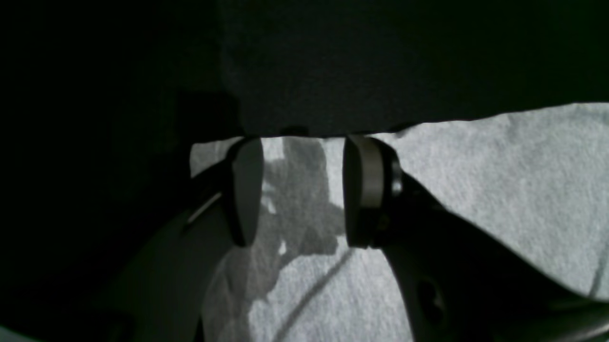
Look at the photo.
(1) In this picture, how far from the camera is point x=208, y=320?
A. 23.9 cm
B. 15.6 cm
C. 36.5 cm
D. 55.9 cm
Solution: B. 15.6 cm
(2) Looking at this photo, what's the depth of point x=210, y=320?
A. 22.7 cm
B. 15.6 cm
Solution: B. 15.6 cm
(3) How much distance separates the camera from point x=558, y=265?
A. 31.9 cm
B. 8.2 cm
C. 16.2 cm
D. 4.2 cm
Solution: C. 16.2 cm
